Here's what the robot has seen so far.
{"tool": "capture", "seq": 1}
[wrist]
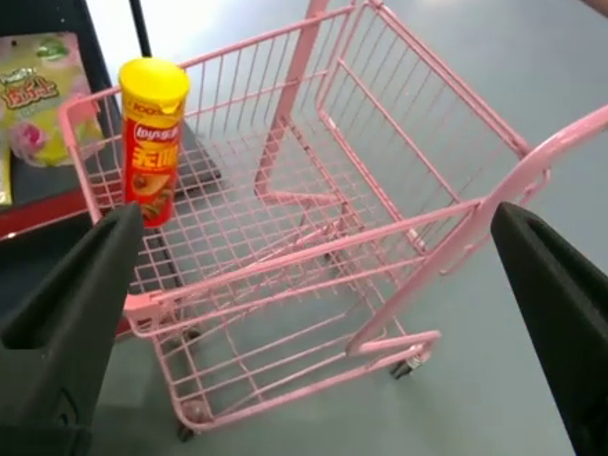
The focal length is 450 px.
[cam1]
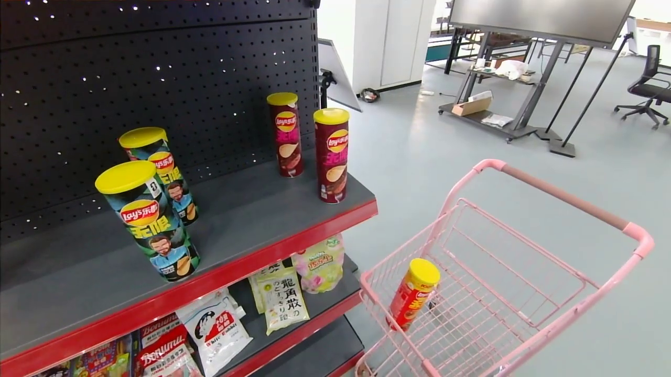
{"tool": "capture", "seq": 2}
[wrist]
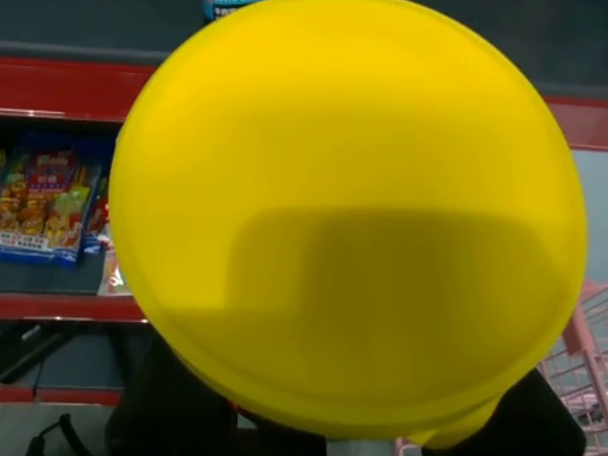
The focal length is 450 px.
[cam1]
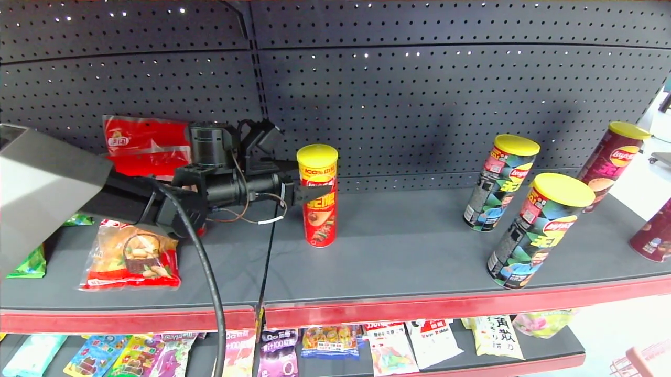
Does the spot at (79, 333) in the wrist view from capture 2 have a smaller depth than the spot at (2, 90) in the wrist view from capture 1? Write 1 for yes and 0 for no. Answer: 0
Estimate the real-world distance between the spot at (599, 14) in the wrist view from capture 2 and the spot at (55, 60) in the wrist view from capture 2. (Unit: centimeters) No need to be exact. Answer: 46
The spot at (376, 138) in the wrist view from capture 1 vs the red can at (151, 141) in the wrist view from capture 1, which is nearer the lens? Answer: red can at (151, 141) in the wrist view from capture 1
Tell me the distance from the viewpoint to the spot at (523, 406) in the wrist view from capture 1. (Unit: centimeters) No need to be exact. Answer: 109
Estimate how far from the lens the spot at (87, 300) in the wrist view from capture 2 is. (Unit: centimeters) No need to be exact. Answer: 66
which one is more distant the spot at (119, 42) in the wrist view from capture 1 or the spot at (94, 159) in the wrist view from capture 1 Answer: spot at (119, 42) in the wrist view from capture 1
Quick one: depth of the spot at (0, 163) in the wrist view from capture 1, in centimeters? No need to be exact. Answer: 73
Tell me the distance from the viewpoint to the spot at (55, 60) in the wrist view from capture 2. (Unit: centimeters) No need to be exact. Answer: 31
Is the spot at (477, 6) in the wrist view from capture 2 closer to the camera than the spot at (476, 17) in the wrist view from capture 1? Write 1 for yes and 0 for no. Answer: 1
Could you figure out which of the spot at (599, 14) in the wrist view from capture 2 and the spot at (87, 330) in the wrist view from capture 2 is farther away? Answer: spot at (87, 330) in the wrist view from capture 2
